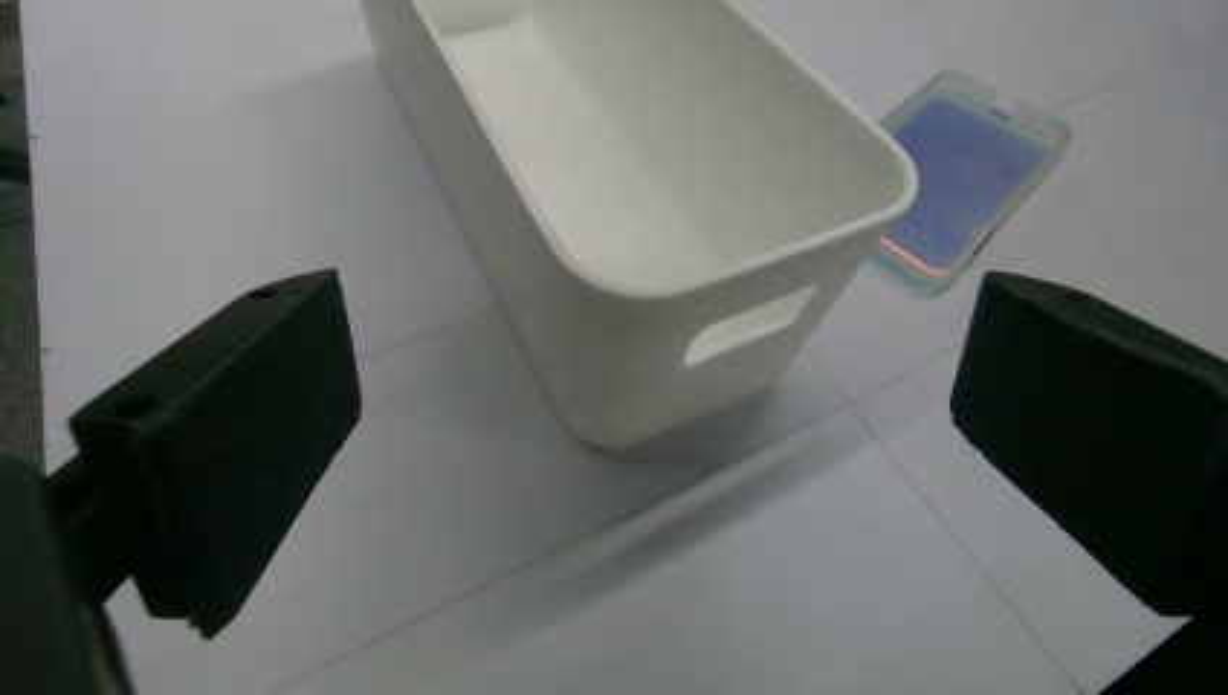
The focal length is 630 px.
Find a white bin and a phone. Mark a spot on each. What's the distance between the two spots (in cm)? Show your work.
White bin: pixel (679, 189), depth ≈ 26.8 cm
Phone: pixel (983, 143), depth ≈ 32.0 cm
Gap in the image plane ≈ 16.6 cm
Depth gap = 32.0 − 26.8 = 5.2 cm
Straight-line distance = √(gap in the image plane² + depth gap²) = √(16.6² + 5.2²) = 17.4 cm
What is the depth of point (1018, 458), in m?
0.078
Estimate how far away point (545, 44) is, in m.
0.334
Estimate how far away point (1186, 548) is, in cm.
6.0
